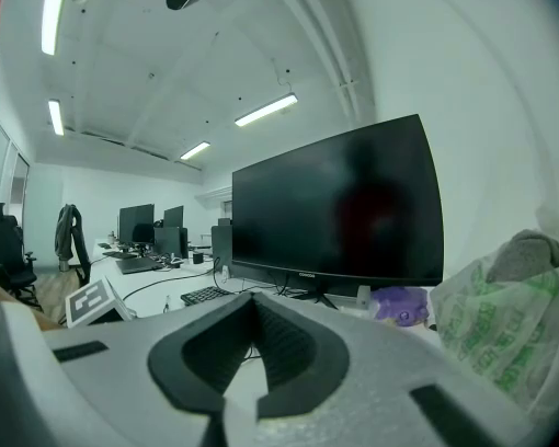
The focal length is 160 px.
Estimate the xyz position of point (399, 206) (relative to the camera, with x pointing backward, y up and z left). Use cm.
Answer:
(-32.0, 3.2, -25.6)

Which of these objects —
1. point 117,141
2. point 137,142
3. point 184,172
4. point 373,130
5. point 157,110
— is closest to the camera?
point 373,130

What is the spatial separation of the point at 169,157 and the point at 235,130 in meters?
2.588

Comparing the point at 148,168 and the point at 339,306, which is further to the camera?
the point at 148,168

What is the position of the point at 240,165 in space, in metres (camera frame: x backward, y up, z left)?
(-4.488, 1.665, 1.098)

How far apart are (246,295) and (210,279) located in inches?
27.59

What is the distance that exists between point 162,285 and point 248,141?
4.455 meters

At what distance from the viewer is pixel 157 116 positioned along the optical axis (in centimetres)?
266.3

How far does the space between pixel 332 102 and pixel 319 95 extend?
1.045ft

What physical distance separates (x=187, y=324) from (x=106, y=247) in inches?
98.42

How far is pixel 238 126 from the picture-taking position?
3524mm

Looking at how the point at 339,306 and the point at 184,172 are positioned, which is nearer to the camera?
the point at 339,306

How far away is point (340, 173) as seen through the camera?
0.395 metres

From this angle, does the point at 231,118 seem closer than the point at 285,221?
No

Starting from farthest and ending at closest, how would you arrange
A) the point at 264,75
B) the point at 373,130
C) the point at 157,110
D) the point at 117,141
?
the point at 117,141
the point at 157,110
the point at 264,75
the point at 373,130

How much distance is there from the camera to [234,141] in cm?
416.4

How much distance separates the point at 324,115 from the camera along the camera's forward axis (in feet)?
10.268

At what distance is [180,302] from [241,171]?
52.1cm

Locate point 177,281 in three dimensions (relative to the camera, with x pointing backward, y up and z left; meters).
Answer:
(-0.657, -0.276, 0.465)

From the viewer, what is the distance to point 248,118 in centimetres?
252.0

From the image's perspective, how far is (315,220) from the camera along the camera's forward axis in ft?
1.417

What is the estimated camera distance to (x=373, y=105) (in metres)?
2.380

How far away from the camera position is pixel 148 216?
3.898 feet
